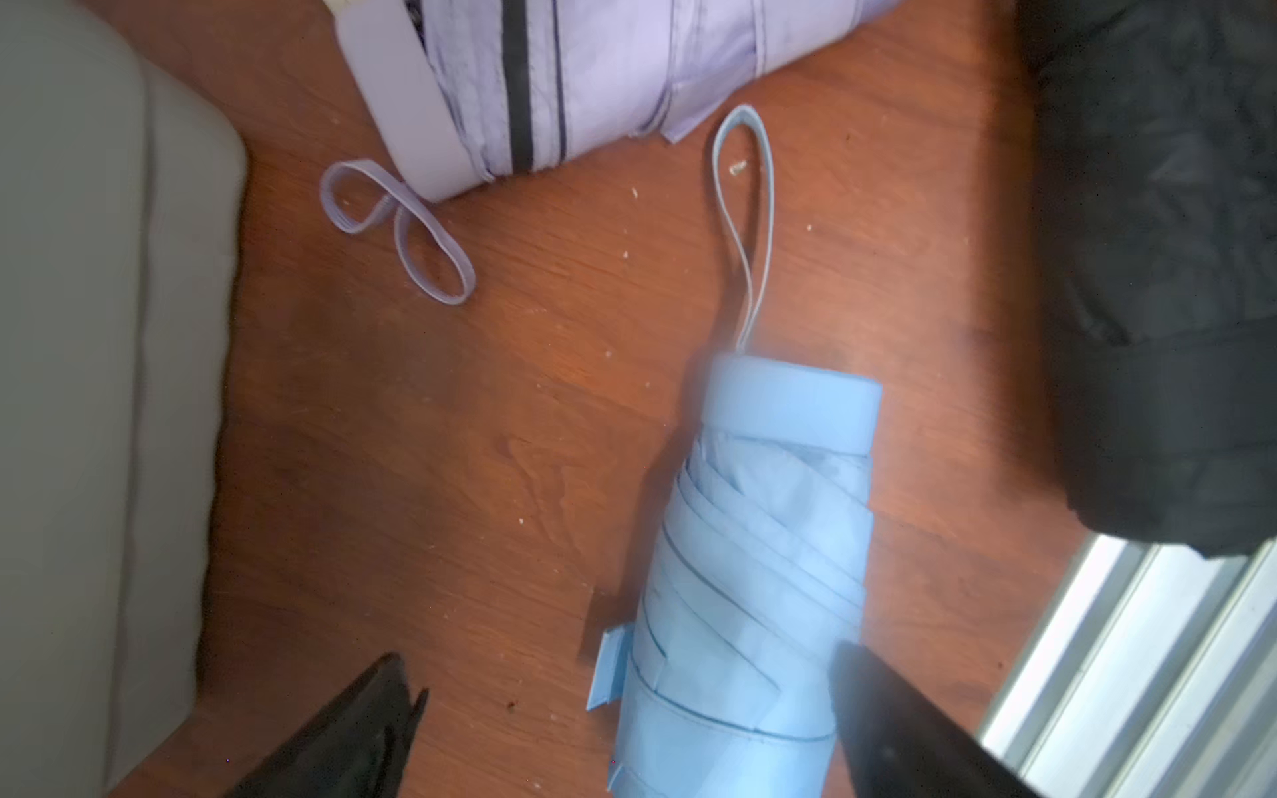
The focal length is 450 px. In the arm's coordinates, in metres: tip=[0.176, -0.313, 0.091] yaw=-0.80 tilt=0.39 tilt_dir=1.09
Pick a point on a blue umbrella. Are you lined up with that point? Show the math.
Blue umbrella: pixel (760, 552)
Spot straight below the gripper: (651, 553)
Gap right in the image ≈ 0.033 m
Gap up in the image ≈ 0.008 m
Image right, in the arm's axes = (cos(yaw), sin(yaw)) = (cos(-0.80), sin(-0.80)) = (0.697, -0.717)
Image up, in the arm's axes = (-sin(yaw), cos(yaw)) = (0.717, 0.697)
Move = gap right × image right + gap up × image up = 0.033 × (0.697, -0.717) + 0.008 × (0.717, 0.697) = (0.029, -0.018) m
New position = tip + move = (0.176, -0.313) + (0.029, -0.018) = (0.205, -0.331) m
Distance to move = √(0.029² + (-0.018)²) = 0.034 m
Lined up (within 0.02 m)? 0.034 ≥ 0.02, so no
